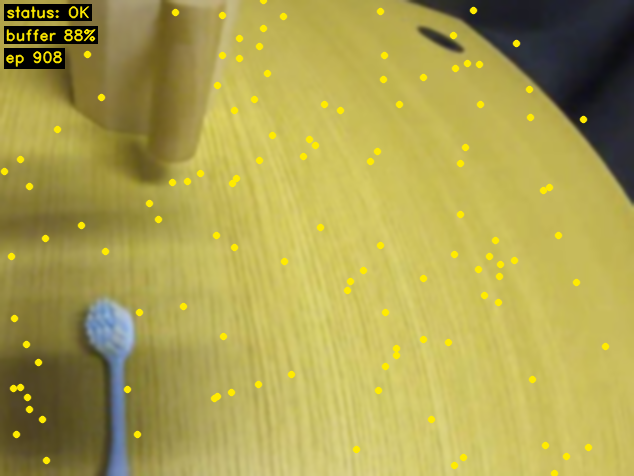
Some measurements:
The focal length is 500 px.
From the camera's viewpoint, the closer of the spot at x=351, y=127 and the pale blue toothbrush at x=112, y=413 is the pale blue toothbrush at x=112, y=413.
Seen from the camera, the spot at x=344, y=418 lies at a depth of 7 inches.
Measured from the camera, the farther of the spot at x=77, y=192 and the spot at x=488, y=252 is the spot at x=488, y=252.
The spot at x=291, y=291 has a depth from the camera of 8 inches.
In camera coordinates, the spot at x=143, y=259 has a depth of 7 inches.
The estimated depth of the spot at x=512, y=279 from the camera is 10 inches.
